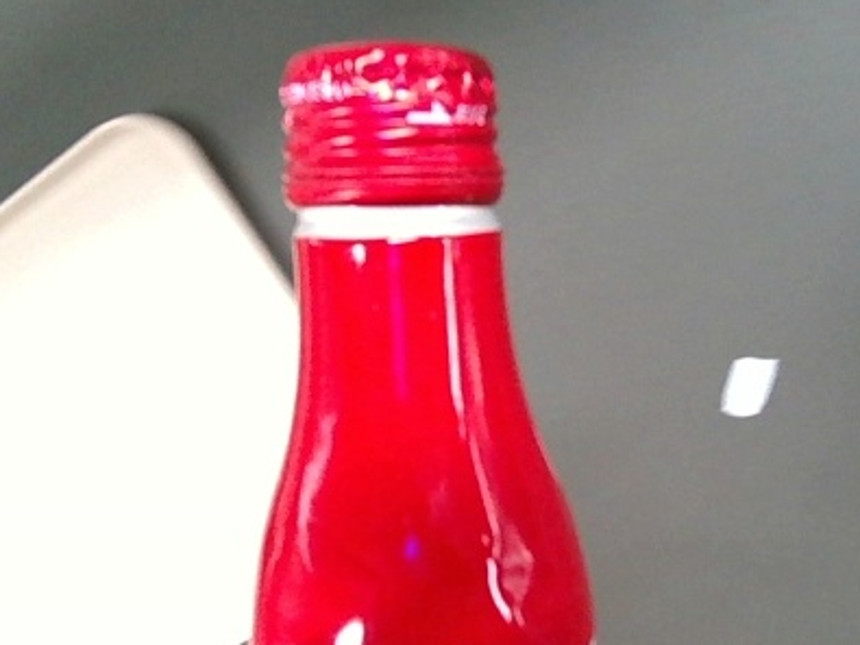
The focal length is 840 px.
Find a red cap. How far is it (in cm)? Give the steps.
Position in the image: (390, 118)
Edge pixels: (286, 124), (491, 122)
Size in pixels = sqrt((491 - 286)^2 + (124 - 122)^2) = 205 px
True size ≈ 2.4 cm
Depth = focal length * true size / size in pixels = 840 * 2.4 / 205 = 9.8 cm
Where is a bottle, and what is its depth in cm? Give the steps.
Position in the image: (423, 639)
Edge pixels: (273, 505), (567, 505)
Size in pixels = 567 - 273 = 294 px
True size ≈ 3.8 cm
Depth = focal length * true size / size in pixels = 840 * 3.8 / 294 = 10.9 cm
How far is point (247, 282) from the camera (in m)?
0.43
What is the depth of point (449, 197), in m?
0.10
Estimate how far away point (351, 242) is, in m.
0.10
